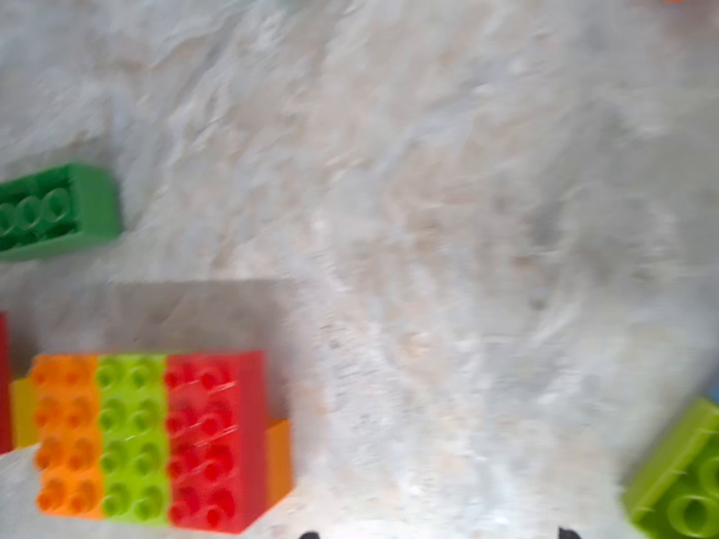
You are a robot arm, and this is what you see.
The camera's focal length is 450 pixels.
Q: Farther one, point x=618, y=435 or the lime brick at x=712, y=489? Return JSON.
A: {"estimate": "point x=618, y=435"}
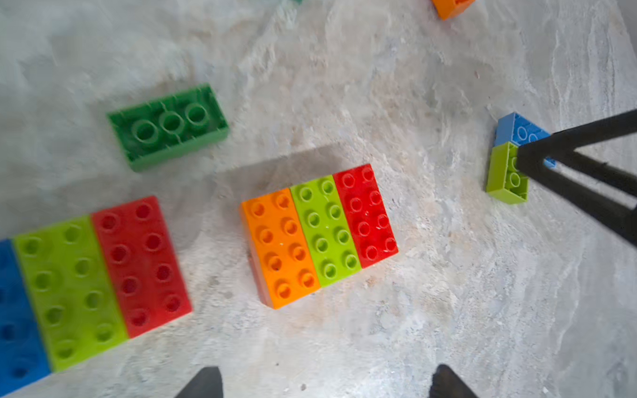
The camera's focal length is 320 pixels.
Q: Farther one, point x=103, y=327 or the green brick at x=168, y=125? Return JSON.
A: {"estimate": "green brick at x=168, y=125"}
